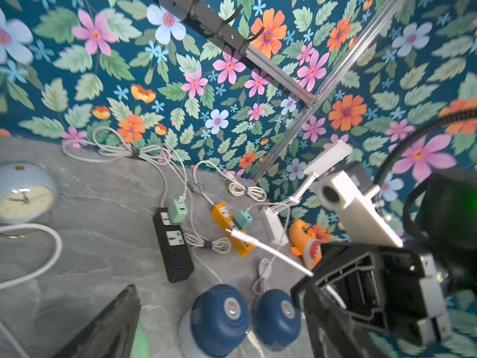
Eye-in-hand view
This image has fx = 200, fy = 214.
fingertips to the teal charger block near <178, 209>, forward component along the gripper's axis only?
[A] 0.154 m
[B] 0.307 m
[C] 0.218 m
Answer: B
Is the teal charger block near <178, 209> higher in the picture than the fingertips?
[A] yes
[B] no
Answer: A
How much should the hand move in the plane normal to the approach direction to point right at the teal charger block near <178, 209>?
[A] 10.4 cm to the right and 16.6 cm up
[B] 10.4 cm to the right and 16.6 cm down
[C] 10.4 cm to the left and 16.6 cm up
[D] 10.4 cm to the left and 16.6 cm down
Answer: D
